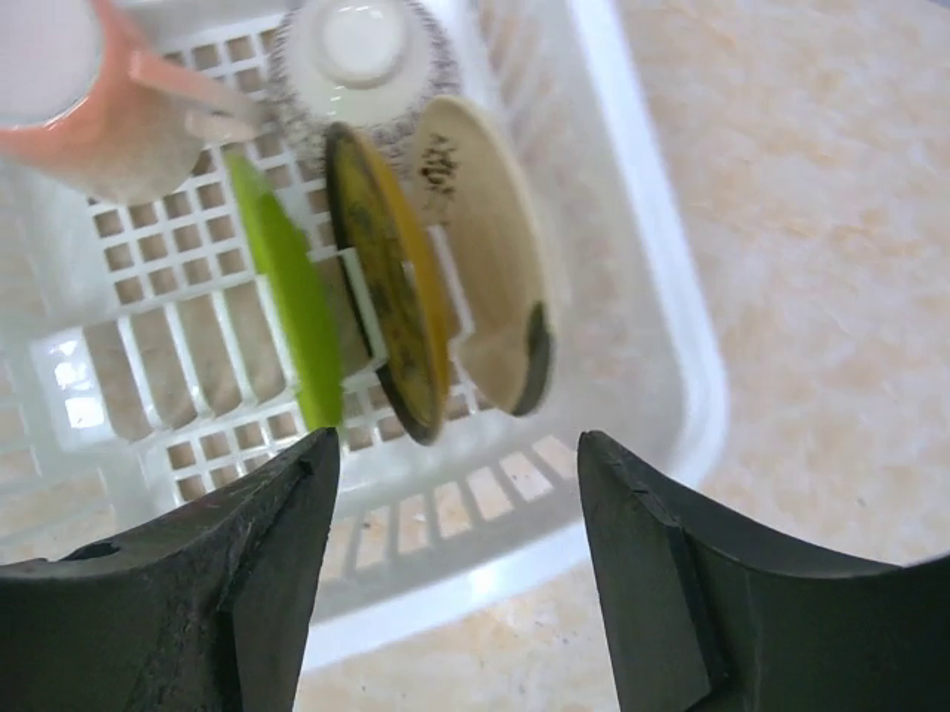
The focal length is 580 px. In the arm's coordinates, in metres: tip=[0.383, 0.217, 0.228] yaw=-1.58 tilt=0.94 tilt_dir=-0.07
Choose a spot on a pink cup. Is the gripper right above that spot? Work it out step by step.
Pink cup: pixel (94, 111)
Spot straight below the gripper: (441, 425)
Gap right in the image ≈ -0.151 m
Gap up in the image ≈ 0.132 m
Image right, in the arm's axes = (cos(yaw), sin(yaw)) = (cos(-1.58), sin(-1.58)) = (-0.009, -1.000)
Image up, in the arm's axes = (-sin(yaw), cos(yaw)) = (1.000, -0.009)
Move = gap right × image right + gap up × image up = -0.151 × (-0.009, -1.000) + 0.132 × (1.000, -0.009) = (0.133, 0.150) m
New position = tip + move = (0.383, 0.217) + (0.133, 0.150) = (0.516, 0.367) m
Distance to move = √(0.133² + 0.150²) = 0.200 m
Lined up (within 0.02 m)? 0.200 ≥ 0.02, so no
